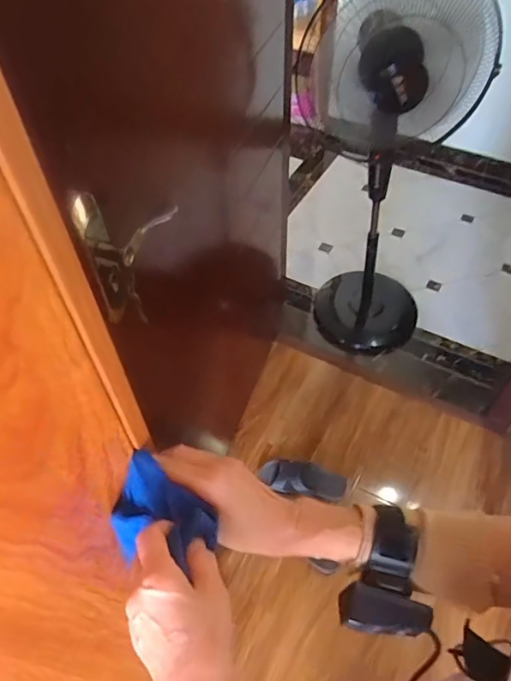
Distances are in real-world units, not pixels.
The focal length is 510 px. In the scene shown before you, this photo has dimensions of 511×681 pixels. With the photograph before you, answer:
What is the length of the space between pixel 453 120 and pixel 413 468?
0.969 metres

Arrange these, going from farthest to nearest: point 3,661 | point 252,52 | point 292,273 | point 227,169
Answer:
1. point 292,273
2. point 227,169
3. point 252,52
4. point 3,661

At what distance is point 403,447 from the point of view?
5.202 ft

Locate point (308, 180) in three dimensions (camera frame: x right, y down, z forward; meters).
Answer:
(0.262, -0.788, 2.554)

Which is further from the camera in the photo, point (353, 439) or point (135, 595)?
point (353, 439)

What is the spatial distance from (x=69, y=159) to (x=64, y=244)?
1.986 m

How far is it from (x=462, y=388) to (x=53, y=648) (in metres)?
1.535

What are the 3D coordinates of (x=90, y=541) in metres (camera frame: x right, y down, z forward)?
(-0.146, 0.179, 0.446)

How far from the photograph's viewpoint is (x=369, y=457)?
1567 mm

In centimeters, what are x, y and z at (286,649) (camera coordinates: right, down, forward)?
(7.6, 75.3, 121.0)

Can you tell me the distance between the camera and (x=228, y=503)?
407 mm

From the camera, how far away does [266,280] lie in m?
2.281

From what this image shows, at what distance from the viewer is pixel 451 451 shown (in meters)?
1.568

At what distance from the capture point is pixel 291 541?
1.346 ft

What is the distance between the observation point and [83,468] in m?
0.390

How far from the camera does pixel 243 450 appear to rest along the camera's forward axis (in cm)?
157.2

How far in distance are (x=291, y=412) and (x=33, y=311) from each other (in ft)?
4.648

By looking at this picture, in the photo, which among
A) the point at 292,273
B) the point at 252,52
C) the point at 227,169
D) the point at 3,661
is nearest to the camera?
the point at 3,661

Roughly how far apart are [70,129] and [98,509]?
6.083 ft

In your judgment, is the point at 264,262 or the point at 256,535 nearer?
the point at 256,535

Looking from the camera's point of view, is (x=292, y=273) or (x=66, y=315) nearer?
(x=66, y=315)

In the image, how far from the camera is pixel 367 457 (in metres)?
1.568

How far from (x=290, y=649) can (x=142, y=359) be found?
125.2cm
